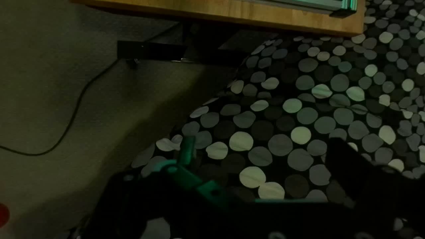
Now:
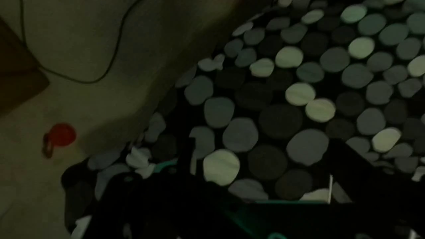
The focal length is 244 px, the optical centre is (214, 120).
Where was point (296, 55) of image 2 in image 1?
[247, 139]
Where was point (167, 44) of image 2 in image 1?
[127, 115]
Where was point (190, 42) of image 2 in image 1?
[150, 114]
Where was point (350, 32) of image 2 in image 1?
[291, 122]
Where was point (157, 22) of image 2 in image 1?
[118, 95]
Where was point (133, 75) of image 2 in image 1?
[88, 146]
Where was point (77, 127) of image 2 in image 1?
[13, 206]
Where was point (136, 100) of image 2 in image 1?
[89, 172]
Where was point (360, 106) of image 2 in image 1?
[307, 187]
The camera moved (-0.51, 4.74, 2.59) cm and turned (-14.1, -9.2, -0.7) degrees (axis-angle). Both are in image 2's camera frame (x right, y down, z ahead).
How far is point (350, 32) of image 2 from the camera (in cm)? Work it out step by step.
In image 1: (291, 122)
Lens distortion: small
With the camera's turn undone = (291, 122) rotated by (14.1, 9.2, 0.7) degrees = (340, 60)
Shift in y = 60 - 32 = 28 px
Pixels from centre = 60 - 120 = -60 px
Depth = (focal length × move down - pixels from centre × move ahead) / shift = (244 × 4.74 - (-60) × 2.59) / 28 = (1156.56 - (-155.4)) / 28 = 1311.96 / 28 = 46.9 cm
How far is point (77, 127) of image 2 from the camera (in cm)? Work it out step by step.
In image 1: (13, 206)
Lens distortion: small
With the camera's turn undone = (13, 206) rotated by (14.1, 9.2, 0.7) degrees = (79, 135)
Shift in y = 135 - 127 = 8 px, too small to triangulate
Depth by eye ≈ 135.3 cm
